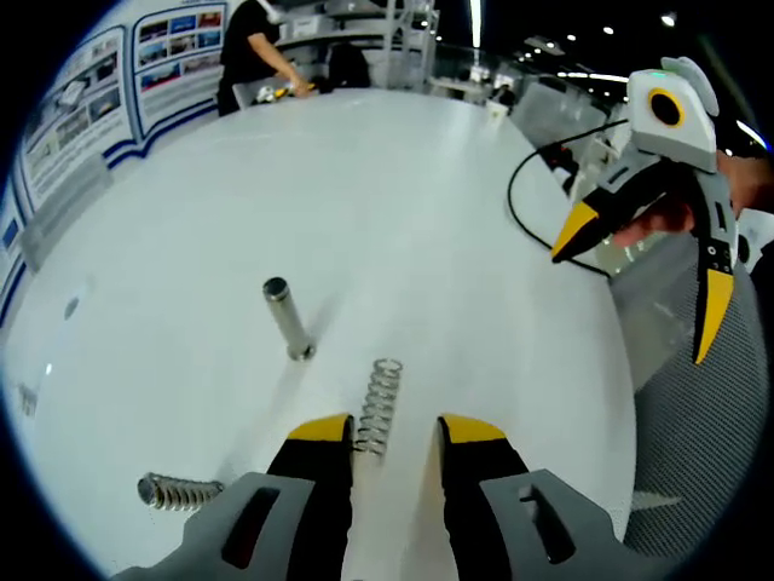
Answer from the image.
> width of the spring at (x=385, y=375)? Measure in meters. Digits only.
0.016
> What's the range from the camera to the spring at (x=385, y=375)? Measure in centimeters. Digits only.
13.7
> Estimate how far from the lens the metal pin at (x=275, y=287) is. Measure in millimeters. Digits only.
98
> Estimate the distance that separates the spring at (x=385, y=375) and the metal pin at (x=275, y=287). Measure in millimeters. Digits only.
76
